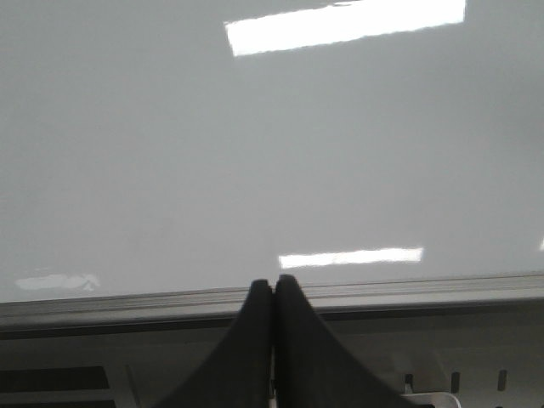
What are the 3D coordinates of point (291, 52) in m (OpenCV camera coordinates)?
(0.012, -0.113, 0.330)

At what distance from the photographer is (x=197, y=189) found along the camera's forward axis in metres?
0.327

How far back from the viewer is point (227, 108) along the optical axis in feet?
1.092

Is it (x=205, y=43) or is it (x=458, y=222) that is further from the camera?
(x=205, y=43)

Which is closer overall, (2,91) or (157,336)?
(157,336)

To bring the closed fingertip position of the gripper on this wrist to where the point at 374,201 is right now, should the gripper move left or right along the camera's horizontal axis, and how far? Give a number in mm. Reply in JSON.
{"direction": "right", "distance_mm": 73}

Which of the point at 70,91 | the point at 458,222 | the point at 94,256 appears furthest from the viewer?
the point at 70,91

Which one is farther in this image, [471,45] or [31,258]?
[31,258]

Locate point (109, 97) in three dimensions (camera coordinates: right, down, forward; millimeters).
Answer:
(-138, -81, 347)

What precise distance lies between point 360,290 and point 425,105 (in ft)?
0.476

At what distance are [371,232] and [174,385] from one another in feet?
0.764

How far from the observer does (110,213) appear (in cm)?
33.2

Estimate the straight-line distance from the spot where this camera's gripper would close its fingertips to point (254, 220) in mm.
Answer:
202

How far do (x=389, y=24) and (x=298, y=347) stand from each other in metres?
0.301

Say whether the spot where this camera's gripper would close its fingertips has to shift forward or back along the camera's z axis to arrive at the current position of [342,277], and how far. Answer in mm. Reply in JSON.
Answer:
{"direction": "forward", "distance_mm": 189}

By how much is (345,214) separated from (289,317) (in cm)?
22.7

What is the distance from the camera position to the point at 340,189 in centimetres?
31.4

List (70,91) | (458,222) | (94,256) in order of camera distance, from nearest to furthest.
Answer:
(458,222) < (94,256) < (70,91)

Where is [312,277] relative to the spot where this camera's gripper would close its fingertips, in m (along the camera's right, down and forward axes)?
(0.027, 0.029, 0.191)

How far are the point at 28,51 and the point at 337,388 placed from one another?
1.325ft

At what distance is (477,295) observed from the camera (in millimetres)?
291

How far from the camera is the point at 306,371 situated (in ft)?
0.234

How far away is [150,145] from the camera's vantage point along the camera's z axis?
33.7cm

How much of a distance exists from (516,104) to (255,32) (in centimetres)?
20.4

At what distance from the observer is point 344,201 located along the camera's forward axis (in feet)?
1.025

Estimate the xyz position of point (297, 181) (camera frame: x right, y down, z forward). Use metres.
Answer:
(0.017, -0.010, 0.319)

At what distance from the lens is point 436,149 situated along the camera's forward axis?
12.17 inches
